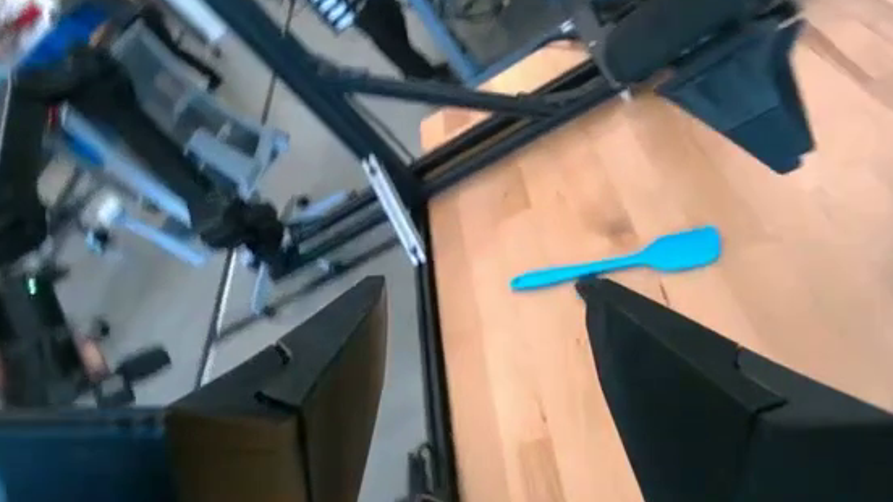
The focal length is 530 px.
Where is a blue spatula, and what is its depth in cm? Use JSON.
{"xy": [625, 266], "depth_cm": 50.6}
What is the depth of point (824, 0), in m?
0.561
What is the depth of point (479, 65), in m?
2.079
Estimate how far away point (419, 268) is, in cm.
66.6
